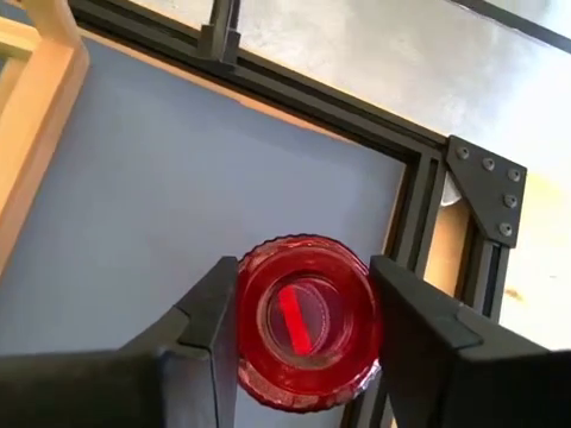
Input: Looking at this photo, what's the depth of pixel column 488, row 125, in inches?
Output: It's 12 inches away.
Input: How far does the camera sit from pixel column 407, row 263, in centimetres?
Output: The camera is 25 centimetres from pixel column 407, row 263.
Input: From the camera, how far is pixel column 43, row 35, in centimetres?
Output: 21 centimetres or so.
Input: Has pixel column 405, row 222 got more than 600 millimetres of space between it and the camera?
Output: Nope.
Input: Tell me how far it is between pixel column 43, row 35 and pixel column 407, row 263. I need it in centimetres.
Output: It comes to 25 centimetres.
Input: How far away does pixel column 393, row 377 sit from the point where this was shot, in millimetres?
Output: About 84 millimetres from the camera.
